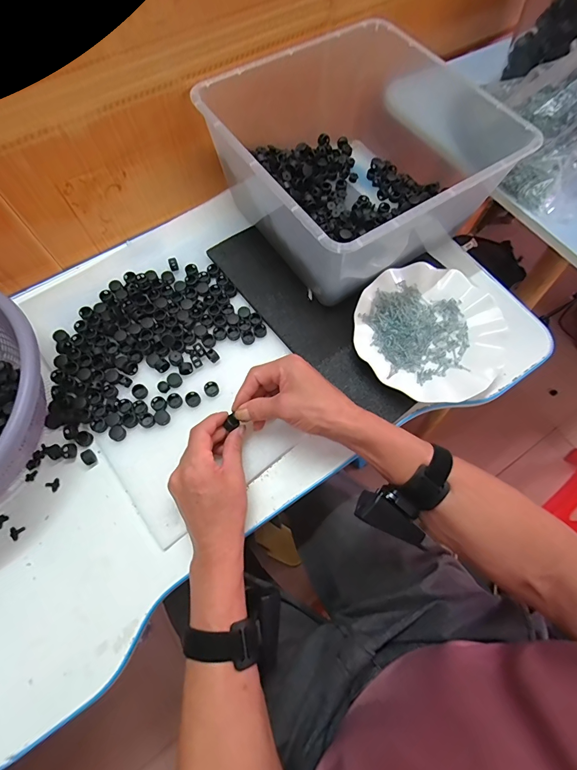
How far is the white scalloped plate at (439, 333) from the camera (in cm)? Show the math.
Endpoints: (353, 333), (508, 333)
Actual size ≈ 19.3 cm
Size in the image = 508 - 353 = 155 px
Focal length ≈ 370 px
Distance from the camera = focal length · actual size / size in the image = 370 · 19.3 / 155 = 46.1 cm
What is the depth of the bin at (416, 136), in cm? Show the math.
Endpoints: (246, 218), (477, 85)
Actual size ≈ 34.9 cm
Size in the image = √((477 - 246)² + (218 - 85)²) = 267 px
Distance from the camera = focal length · actual size / size in the image = 370 · 34.9 / 267 = 48.4 cm
